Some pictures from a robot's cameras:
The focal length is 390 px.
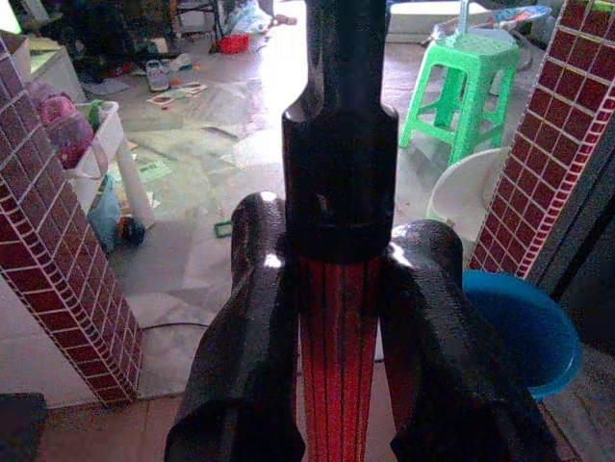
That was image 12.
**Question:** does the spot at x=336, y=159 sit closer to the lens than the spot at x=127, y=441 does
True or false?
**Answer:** true

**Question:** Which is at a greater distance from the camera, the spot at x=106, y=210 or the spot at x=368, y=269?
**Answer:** the spot at x=106, y=210

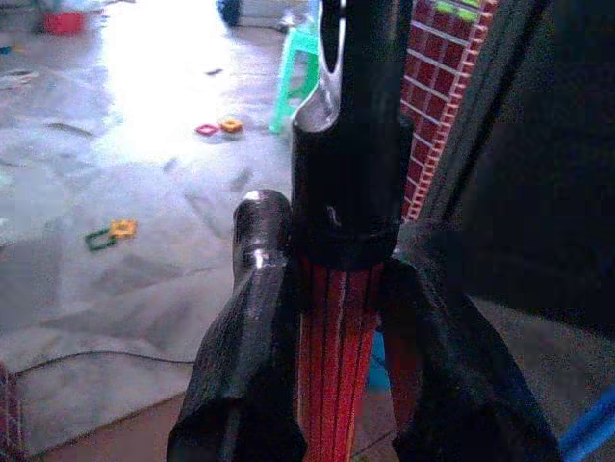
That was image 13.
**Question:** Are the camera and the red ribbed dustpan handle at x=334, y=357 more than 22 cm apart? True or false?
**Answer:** false

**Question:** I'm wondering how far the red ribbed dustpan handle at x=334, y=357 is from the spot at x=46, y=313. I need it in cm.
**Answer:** about 100.4 cm

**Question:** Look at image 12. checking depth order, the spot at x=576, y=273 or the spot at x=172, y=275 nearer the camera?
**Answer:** the spot at x=576, y=273

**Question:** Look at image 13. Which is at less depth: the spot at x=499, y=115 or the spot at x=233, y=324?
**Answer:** the spot at x=233, y=324

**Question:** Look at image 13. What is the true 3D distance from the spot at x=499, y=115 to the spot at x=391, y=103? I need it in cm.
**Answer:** about 83.5 cm

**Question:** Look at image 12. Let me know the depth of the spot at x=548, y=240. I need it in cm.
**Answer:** about 76.8 cm

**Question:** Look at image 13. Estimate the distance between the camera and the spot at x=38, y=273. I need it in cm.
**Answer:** about 96.2 cm

